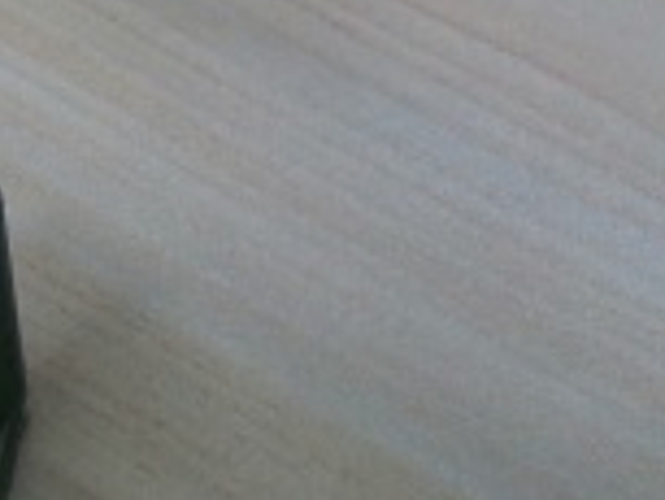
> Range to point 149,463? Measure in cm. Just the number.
10
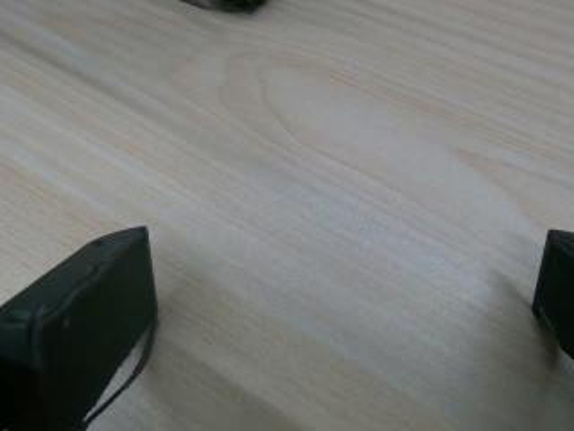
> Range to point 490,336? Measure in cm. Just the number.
9
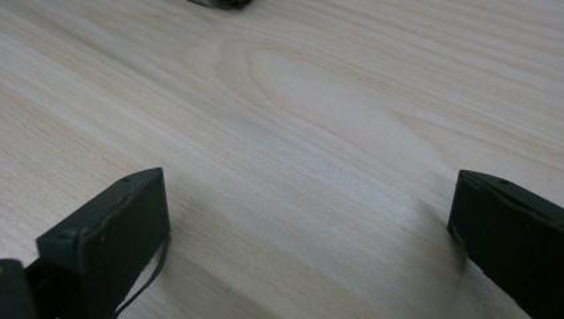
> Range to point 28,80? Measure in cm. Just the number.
13
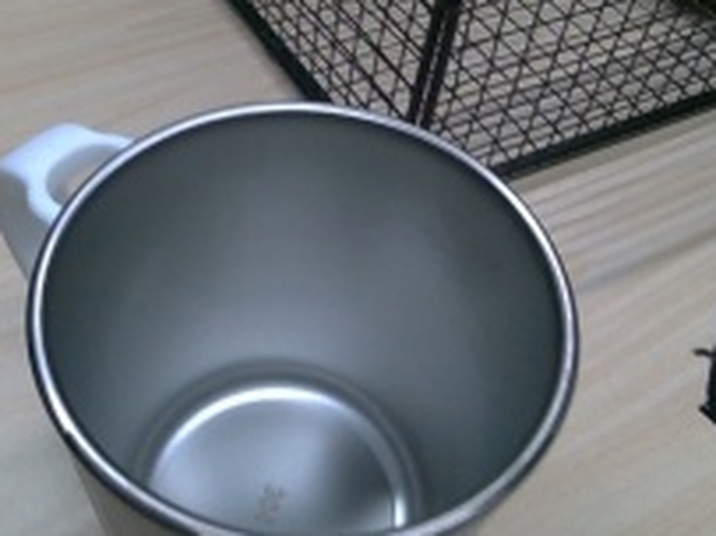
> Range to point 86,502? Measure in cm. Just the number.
20
